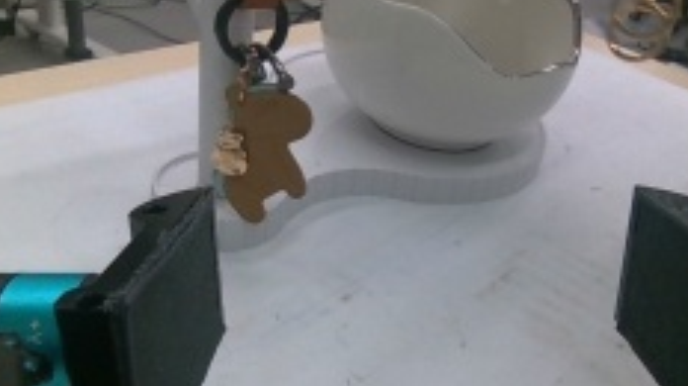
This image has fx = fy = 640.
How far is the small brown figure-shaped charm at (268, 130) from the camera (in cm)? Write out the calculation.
Physical size ≈ 4.1 cm
Edges: (268, 87), (268, 194)
Size in pixels = 194 - 87 = 107 px
Distance from the camera = focal length × physical size / size in pixels = 640 × 4.1 / 107 = 24.5 cm
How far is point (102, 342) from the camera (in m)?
0.072
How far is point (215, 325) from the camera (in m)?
0.107
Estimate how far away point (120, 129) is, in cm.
32.9
